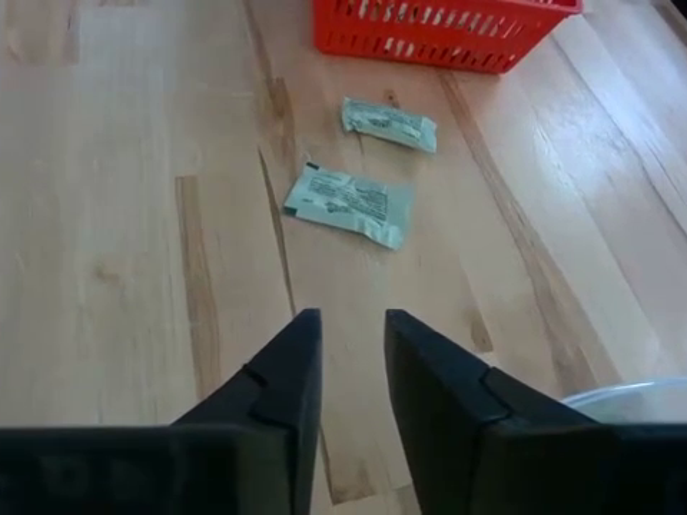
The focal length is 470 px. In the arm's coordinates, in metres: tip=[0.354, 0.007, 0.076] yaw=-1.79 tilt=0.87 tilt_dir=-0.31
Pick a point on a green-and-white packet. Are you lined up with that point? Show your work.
Green-and-white packet: pixel (337, 199)
Where the gripper would land if it went straight down: (322, 409)
Offset right in the picture ≈ 0.007 m
Offset up in the picture ≈ 0.099 m
Picture right, in the arm's axes = (cos(yaw), sin(yaw)) = (cos(-1.79), sin(-1.79)) = (-0.217, -0.976)
Picture up, in the arm's axes = (-sin(yaw), cos(yaw)) = (0.976, -0.217)
Move = offset right · picture right + offset up · picture up = 0.007 · (-0.217, -0.976) + 0.099 · (0.976, -0.217) = (0.095, -0.028) m
Target = tip + move = (0.354, 0.007) + (0.095, -0.028) = (0.449, -0.021) m
Distance to move = √(0.095² + (-0.028)²) = 0.099 m
Lined up (within 0.02 m)? 0.099 ≥ 0.02, so no
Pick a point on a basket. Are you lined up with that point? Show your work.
Basket: pixel (463, 35)
Where the gripper would land if it went straight down: (322, 409)
Offset right in the picture ≈ 0.078 m
Offset up in the picture ≈ 0.201 m
Picture right, in the arm's axes = (cos(yaw), sin(yaw)) = (cos(-1.79), sin(-1.79)) = (-0.217, -0.976)
Picture up, in the arm's axes = (-sin(yaw), cos(yaw)) = (0.976, -0.217)
Move = offset right · picture right + offset up · picture up = 0.078 · (-0.217, -0.976) + 0.201 · (0.976, -0.217) = (0.179, -0.120) m
Target = tip + move = (0.354, 0.007) + (0.179, -0.120) = (0.533, -0.113) m
Distance to move = √(0.179² + (-0.120)²) = 0.216 m
Lined up (within 0.02 m)? 0.216 ≥ 0.02, so no
